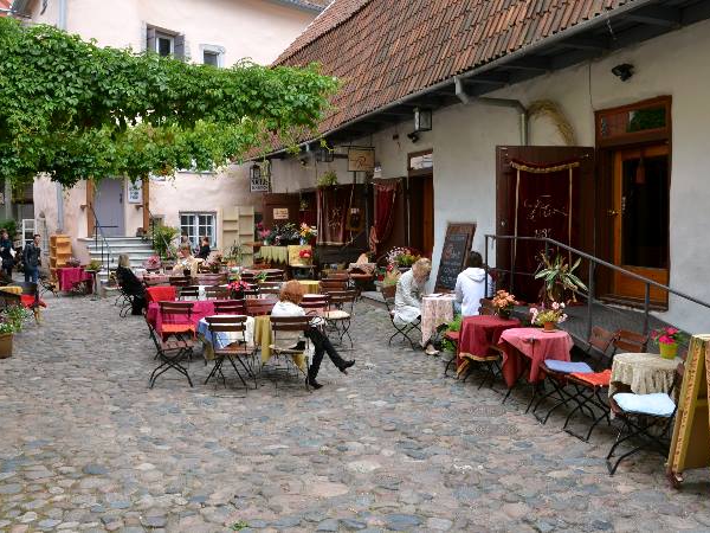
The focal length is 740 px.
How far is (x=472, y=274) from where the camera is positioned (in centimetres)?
940

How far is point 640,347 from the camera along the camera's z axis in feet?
22.0

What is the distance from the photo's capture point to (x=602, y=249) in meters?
9.55

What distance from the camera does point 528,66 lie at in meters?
9.89

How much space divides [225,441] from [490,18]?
7.22 m

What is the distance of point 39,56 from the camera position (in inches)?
307

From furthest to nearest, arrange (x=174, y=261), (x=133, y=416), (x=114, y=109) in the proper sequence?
(x=174, y=261)
(x=114, y=109)
(x=133, y=416)

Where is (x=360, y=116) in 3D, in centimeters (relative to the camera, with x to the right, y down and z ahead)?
(10, -278, 1384)

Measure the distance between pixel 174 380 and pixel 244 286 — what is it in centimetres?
366

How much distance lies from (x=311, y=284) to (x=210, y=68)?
464 cm

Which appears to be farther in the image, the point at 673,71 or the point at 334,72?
the point at 334,72

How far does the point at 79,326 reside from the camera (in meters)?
13.6

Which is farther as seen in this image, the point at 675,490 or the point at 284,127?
the point at 284,127

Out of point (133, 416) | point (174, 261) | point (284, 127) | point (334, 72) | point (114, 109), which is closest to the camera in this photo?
point (133, 416)

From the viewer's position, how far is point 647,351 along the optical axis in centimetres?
719

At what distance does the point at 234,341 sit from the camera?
852 centimetres

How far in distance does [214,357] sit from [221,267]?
783 cm

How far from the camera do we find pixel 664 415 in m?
5.46

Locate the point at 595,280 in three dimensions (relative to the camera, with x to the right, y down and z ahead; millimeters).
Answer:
(3137, 177, 9683)

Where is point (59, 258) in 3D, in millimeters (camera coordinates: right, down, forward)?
(-8884, -231, 22389)

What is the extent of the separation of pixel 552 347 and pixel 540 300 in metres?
2.22

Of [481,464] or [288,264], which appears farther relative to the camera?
[288,264]

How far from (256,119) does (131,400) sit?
437cm
